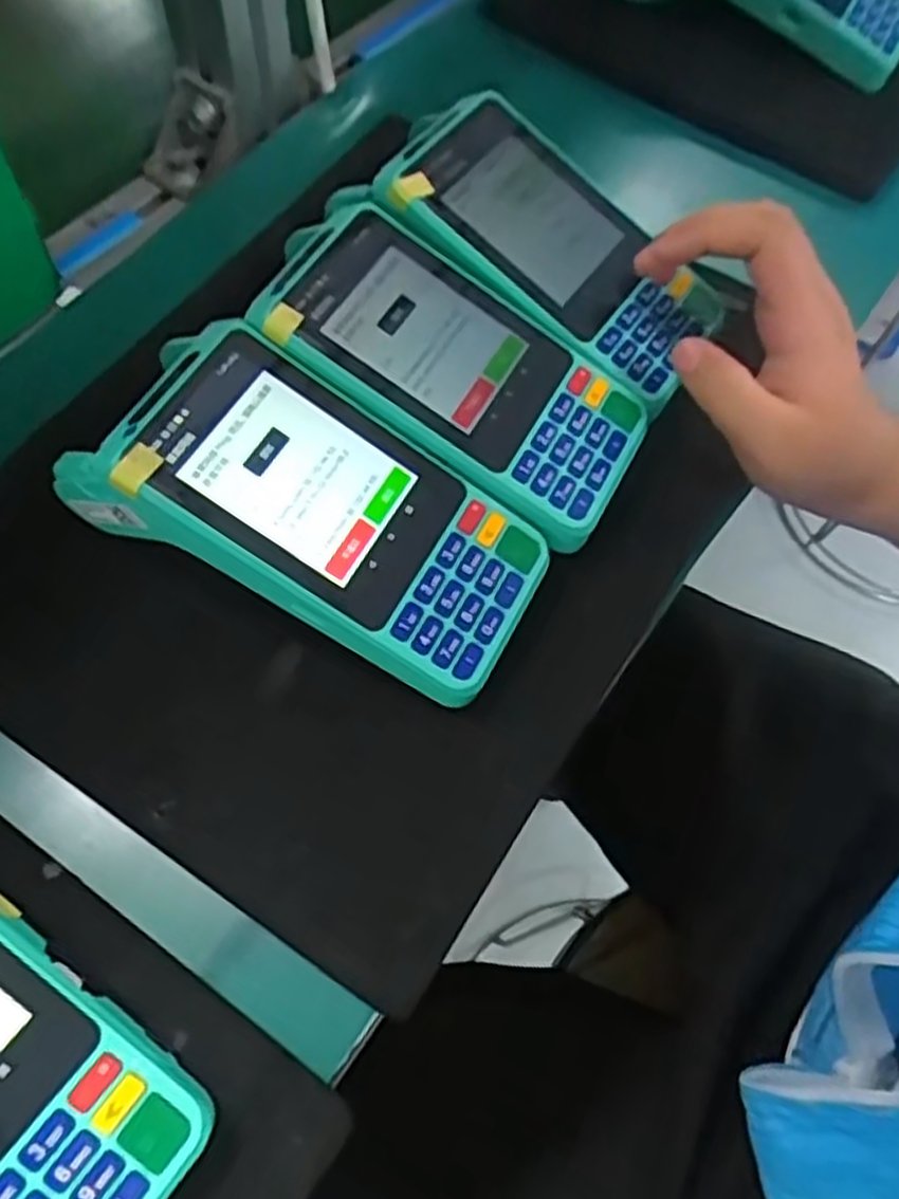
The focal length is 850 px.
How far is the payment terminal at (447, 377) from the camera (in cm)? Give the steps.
Opposite edges: (286, 246), (615, 488)
Physical span ~ 16.0 cm
Span in pixels = sqrt((615 - 286)**2 + (488 - 246)**2) = 408 px
Depth = focal length * physical span / span in pixels = 850 * 16.0 / 408 = 33.3 cm
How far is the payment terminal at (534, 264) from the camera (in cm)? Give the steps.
Opposite edges: (400, 152), (677, 387)
Physical span ~ 15.3 cm
Span in pixels = sqrt((677 - 400)**2 + (387 - 152)**2) = 363 px
Depth = focal length * physical span / span in pixels = 850 * 15.3 / 363 = 35.8 cm
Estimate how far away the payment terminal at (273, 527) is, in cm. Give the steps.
Opposite edges: (136, 403), (498, 661)
Physical span ~ 15.9 cm
Span in pixels = sqrt((498 - 136)**2 + (661 - 403)**2) = 445 px
Depth = focal length * physical span / span in pixels = 850 * 15.9 / 445 = 30.4 cm
